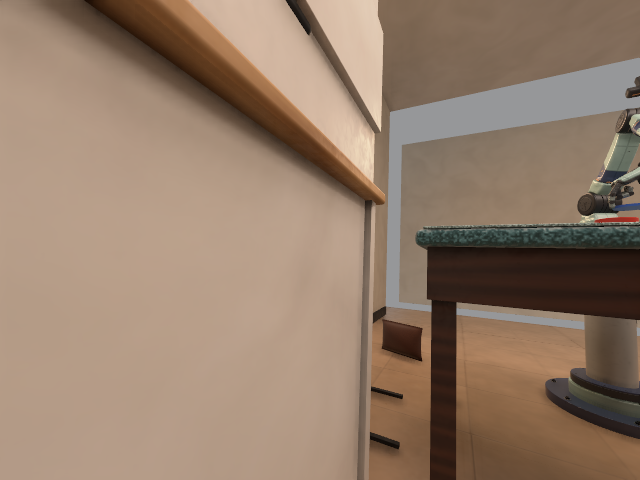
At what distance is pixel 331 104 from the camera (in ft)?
1.787

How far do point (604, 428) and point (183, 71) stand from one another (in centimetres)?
181.8

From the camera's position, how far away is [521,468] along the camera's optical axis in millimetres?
858

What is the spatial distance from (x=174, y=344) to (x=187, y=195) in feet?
0.456

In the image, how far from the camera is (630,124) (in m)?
1.112

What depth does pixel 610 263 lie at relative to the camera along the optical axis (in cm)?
54.4

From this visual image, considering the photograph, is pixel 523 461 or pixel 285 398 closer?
pixel 285 398

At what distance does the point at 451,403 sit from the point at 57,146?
85.0 cm

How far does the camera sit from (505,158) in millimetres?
3889

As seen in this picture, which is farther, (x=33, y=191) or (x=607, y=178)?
(x=607, y=178)

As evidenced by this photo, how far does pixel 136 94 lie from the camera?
0.213 metres

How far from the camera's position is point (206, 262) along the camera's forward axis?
27.3 centimetres

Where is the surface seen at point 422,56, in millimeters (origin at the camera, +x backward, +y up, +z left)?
(-2586, 1795, -1003)

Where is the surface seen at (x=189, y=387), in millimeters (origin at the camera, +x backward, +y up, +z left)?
(-256, -143, 126)

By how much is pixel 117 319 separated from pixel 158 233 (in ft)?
0.240

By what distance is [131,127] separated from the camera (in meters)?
0.210

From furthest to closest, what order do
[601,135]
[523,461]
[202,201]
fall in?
1. [601,135]
2. [523,461]
3. [202,201]

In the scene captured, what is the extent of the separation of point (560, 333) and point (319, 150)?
3516 millimetres

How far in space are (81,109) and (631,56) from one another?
4.185 metres

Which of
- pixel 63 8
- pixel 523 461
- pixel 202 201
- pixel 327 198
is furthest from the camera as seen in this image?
pixel 523 461

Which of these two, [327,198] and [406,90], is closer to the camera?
[327,198]

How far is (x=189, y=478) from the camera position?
25.6 centimetres

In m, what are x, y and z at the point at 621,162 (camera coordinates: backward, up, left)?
(-1.195, 0.350, -1.363)
